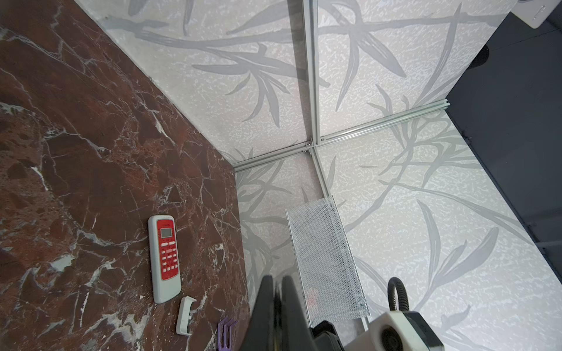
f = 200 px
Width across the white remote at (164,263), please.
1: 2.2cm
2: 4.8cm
2
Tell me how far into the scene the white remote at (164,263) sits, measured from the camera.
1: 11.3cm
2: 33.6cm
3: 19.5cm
2
